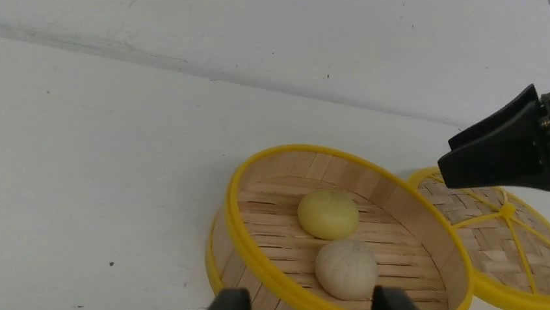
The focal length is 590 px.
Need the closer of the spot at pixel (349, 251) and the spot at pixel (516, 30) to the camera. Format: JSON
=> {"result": "spot at pixel (349, 251)"}
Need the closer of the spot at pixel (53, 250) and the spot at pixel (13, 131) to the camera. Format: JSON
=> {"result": "spot at pixel (53, 250)"}
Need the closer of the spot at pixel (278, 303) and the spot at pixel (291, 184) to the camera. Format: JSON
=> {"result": "spot at pixel (278, 303)"}
